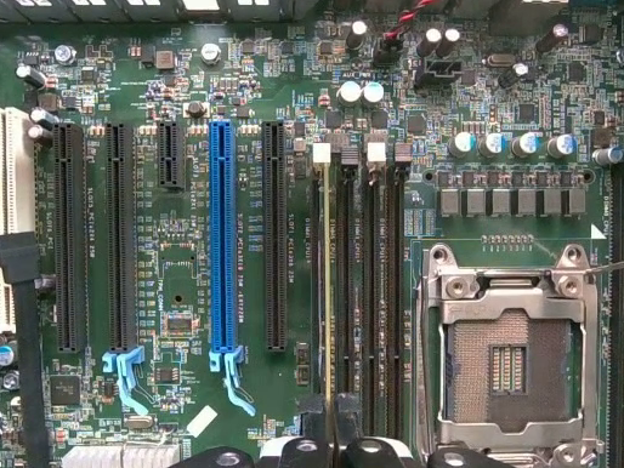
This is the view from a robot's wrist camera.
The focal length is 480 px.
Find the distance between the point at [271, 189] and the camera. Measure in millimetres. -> 189
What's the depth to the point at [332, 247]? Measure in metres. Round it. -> 0.19
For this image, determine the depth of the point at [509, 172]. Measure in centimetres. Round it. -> 20
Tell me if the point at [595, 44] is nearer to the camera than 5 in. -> No
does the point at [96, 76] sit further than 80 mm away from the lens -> Yes
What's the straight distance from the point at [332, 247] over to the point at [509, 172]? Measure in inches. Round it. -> 3
